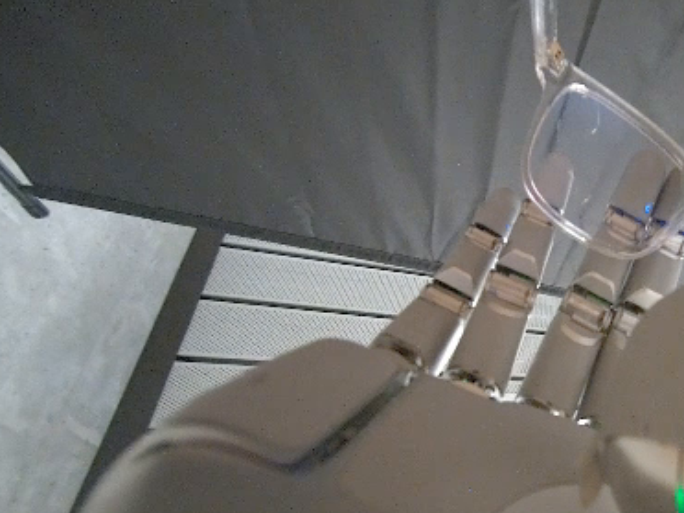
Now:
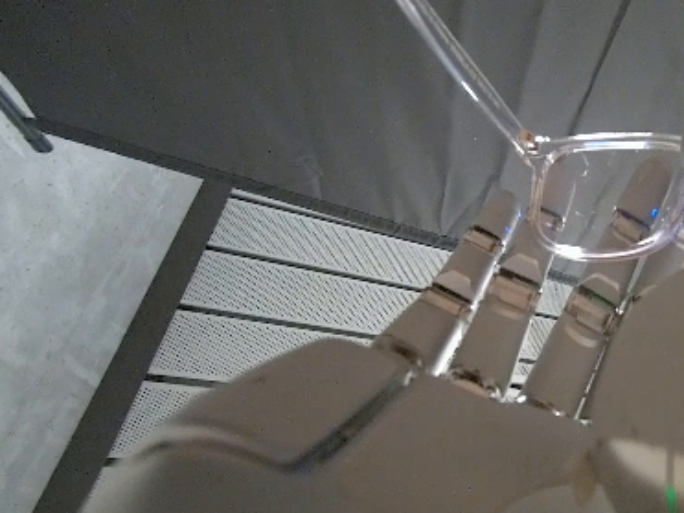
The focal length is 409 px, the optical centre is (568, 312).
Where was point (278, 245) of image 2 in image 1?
[271, 288]
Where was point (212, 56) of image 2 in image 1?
[201, 109]
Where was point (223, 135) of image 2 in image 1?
[215, 183]
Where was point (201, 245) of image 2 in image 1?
[195, 295]
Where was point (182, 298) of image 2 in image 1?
[180, 350]
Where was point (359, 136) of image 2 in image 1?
[347, 172]
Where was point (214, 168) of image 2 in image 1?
[207, 216]
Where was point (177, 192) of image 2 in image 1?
[170, 245]
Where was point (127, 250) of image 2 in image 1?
[123, 307]
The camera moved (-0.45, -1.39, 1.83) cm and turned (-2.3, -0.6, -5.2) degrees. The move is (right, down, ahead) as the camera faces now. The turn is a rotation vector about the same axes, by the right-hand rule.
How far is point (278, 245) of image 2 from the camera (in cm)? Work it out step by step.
In image 1: (271, 288)
Lens distortion: small
Without the rotation = (271, 288) rotated by (2.3, 0.6, 5.2) degrees = (280, 245)
Shift in x = 280 - 278 = 2 px, too small to triangulate
Depth ≈ 135.3 cm
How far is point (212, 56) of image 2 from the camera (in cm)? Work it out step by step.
In image 1: (201, 109)
Lens distortion: small, but non-square pixels can throw off triangulation
Depth ≈ 52.3 cm
